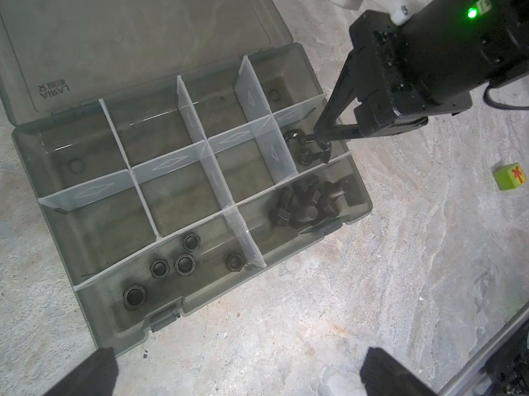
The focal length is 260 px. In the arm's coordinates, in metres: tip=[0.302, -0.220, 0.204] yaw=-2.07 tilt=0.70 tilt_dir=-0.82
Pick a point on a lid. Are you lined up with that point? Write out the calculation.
Lid: at (88, 28)
Spot straight below the gripper: (198, 296)
Error right in the image ≈ -0.124 m
Error up in the image ≈ 0.266 m
Image right, in the arm's axes = (cos(yaw), sin(yaw)) = (cos(-2.07), sin(-2.07)) = (-0.479, -0.878)
Image up, in the arm's axes = (-sin(yaw), cos(yaw)) = (0.878, -0.479)
Move = error right × image right + error up × image up = -0.124 × (-0.479, -0.878) + 0.266 × (0.878, -0.479) = (0.293, -0.019) m
New position = tip + move = (0.302, -0.220) + (0.293, -0.019) = (0.595, -0.239) m
Length of the move = √(0.293² + (-0.019)²) = 0.294 m
Lined up (within 0.02 m)? 0.294 ≥ 0.02, so no
